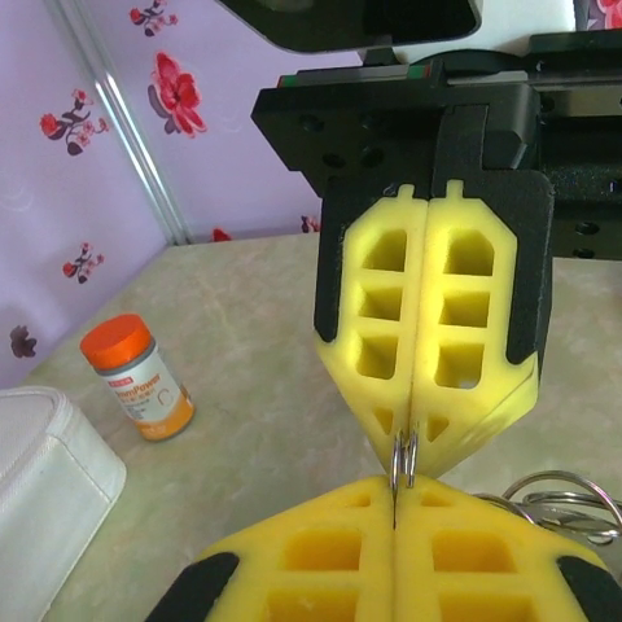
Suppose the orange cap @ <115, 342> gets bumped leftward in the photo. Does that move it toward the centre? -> No.
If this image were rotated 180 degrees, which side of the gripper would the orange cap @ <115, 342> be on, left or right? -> Right.
